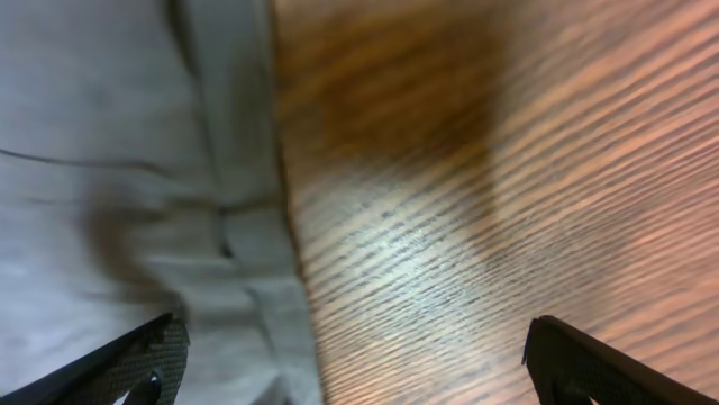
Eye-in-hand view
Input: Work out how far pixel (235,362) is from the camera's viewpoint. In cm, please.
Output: 13.4 cm
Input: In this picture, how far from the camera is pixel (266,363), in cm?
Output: 13.5 cm
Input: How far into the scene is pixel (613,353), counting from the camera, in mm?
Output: 70 mm
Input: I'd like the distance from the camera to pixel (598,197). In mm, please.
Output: 107 mm
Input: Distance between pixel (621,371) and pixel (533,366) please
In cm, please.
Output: 3.2 cm
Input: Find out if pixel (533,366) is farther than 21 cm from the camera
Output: No
